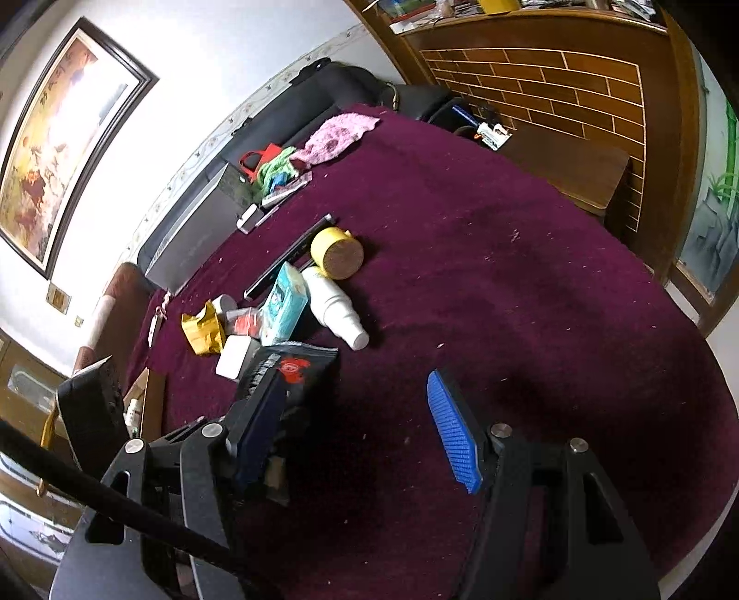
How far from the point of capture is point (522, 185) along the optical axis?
0.615 feet

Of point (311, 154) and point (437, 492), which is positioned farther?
point (311, 154)

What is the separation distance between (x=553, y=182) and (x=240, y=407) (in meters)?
0.697

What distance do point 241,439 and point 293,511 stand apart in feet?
0.474

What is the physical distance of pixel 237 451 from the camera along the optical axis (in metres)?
0.066

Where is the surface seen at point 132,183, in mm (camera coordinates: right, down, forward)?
(-1421, -767, 1285)

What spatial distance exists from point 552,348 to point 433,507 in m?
0.108

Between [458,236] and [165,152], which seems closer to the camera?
[458,236]

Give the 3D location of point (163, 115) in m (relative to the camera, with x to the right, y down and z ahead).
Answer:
(-1.117, -1.097, 1.104)

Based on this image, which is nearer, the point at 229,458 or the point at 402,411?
the point at 229,458

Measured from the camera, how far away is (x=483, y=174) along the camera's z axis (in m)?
0.217

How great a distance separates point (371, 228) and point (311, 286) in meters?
0.091

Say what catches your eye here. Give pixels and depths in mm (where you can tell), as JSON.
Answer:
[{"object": "grey box", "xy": [194, 231], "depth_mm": 491}, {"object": "brick-patterned counter", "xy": [554, 93]}, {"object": "pink cloth", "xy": [337, 139], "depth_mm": 410}, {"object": "wooden tray", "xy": [139, 406]}]

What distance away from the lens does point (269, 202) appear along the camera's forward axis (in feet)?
1.512

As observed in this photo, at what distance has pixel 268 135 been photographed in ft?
4.116

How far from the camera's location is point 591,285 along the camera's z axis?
0.125 m

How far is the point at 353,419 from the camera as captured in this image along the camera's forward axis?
18.0cm

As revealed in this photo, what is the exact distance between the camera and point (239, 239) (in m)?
0.489
